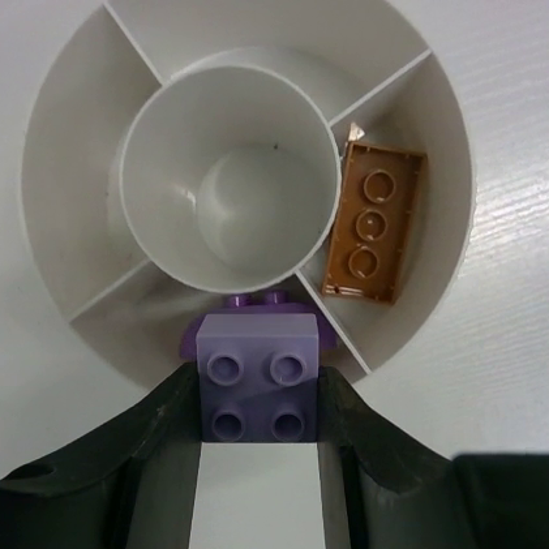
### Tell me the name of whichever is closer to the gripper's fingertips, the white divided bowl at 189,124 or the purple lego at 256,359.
The purple lego

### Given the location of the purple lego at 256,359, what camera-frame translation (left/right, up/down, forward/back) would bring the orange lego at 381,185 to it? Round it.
Left 0.05m, then down 0.06m, then back 0.07m

